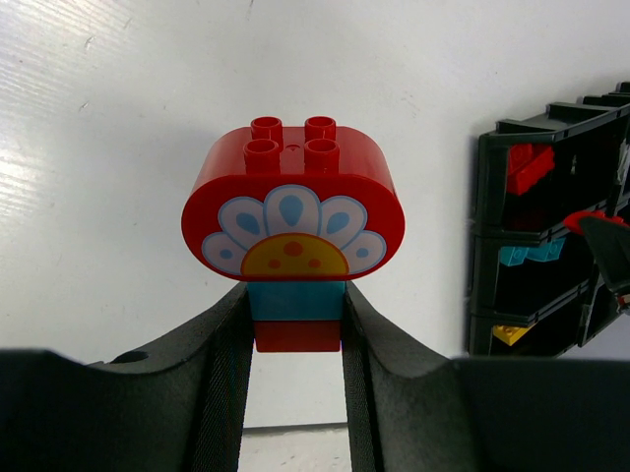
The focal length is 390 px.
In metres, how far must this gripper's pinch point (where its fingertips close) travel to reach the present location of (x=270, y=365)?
0.287

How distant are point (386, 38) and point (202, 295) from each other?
277 mm

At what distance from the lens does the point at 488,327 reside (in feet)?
1.686

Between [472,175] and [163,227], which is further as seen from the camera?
[472,175]

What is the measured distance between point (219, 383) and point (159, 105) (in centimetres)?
23.8

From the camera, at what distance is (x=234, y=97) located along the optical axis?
0.955 feet

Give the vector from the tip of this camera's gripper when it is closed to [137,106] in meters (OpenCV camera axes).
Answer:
(-0.115, -0.108, 0.113)

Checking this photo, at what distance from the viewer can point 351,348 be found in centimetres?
10.3

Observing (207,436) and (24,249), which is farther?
(24,249)

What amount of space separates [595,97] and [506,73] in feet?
0.503

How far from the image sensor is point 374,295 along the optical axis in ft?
1.462

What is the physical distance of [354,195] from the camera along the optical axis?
103 millimetres

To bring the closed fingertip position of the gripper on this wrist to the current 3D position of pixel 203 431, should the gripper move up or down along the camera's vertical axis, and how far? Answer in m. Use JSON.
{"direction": "down", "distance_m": 0.020}

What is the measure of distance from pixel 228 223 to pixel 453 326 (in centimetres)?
51.1

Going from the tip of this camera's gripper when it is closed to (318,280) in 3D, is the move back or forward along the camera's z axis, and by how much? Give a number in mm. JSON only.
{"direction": "back", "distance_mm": 28}

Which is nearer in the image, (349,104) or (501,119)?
(349,104)

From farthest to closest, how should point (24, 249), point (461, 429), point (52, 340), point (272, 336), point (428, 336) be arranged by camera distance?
1. point (428, 336)
2. point (52, 340)
3. point (24, 249)
4. point (272, 336)
5. point (461, 429)

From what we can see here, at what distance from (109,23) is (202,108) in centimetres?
7.5

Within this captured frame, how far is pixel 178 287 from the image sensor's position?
0.327m

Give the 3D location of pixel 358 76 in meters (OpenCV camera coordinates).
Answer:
(0.039, -0.141, 0.334)

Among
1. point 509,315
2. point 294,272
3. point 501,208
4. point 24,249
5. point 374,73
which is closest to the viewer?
point 294,272

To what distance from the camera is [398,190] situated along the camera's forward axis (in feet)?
1.323

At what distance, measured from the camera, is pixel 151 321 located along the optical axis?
0.326 meters

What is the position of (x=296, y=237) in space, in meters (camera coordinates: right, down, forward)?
(-0.005, 0.000, 0.110)

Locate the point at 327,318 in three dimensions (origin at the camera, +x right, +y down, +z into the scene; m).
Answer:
(0.005, 0.028, 0.137)

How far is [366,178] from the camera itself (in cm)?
10.1

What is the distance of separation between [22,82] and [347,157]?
0.232m
